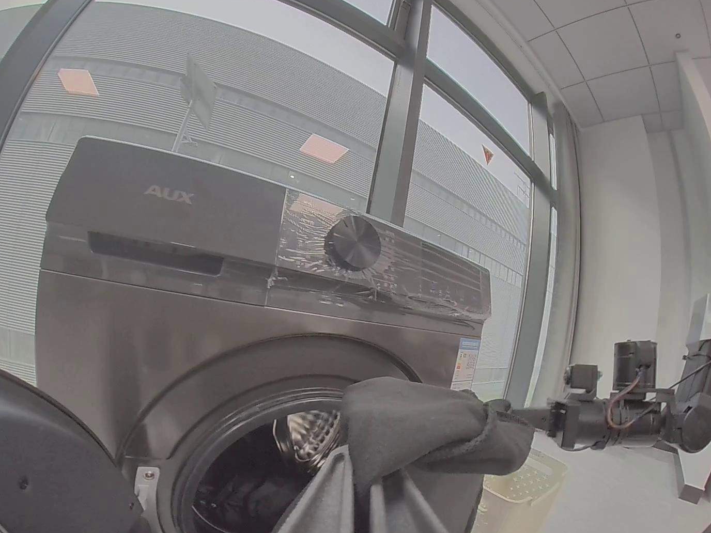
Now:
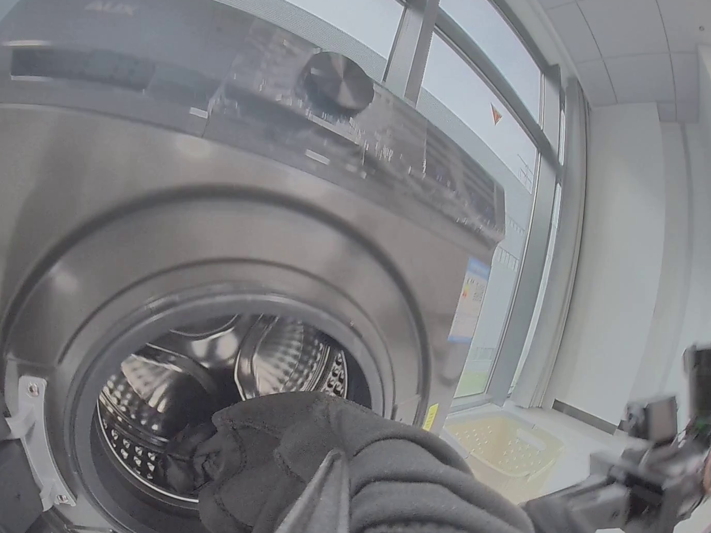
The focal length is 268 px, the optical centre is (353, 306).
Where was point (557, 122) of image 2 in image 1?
[547, 147]
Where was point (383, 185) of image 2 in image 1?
[390, 310]
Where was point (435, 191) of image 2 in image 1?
[429, 302]
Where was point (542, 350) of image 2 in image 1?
[551, 372]
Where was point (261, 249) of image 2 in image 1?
[310, 370]
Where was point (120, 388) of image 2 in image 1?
hidden
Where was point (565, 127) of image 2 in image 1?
[555, 152]
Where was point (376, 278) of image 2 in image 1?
[389, 373]
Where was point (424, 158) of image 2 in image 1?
[420, 280]
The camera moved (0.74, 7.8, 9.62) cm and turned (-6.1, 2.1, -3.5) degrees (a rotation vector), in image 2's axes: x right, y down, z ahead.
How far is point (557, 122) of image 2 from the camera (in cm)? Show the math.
Match in image 1: (547, 147)
Lens distortion: too large to triangulate
Depth ≈ 160.7 cm
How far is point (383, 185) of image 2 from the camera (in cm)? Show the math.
Match in image 1: (390, 310)
Lens distortion: too large to triangulate
Depth ≈ 21.9 cm
